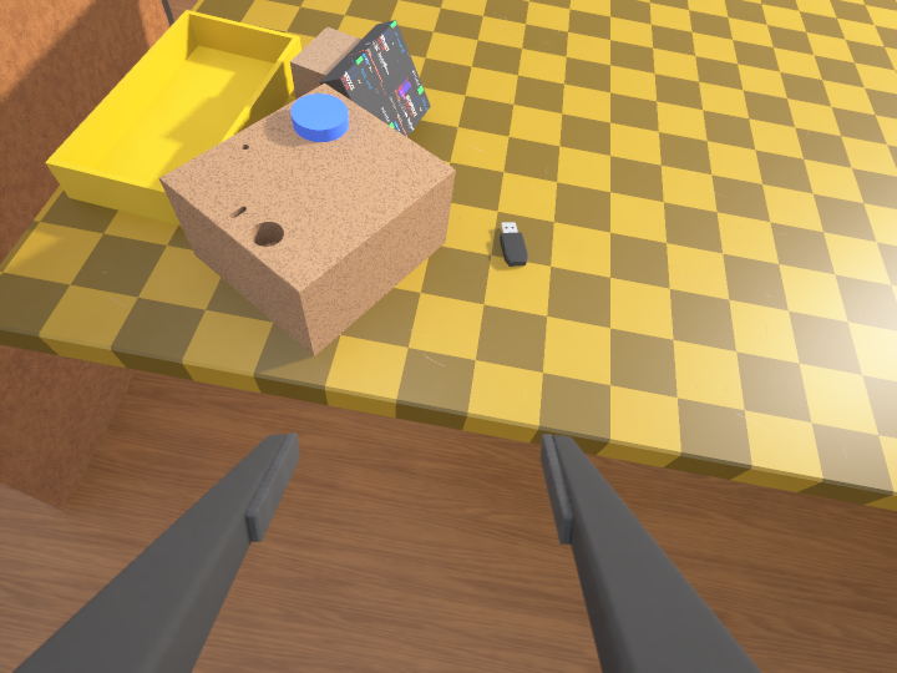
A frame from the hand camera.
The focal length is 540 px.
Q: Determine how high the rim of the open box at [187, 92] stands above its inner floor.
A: around 3.0 centimeters
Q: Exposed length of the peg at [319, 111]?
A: around 1.0 centimeters
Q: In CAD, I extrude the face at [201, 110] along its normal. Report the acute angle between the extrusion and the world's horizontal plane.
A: around 90°
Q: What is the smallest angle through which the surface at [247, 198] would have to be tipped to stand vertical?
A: around 90°
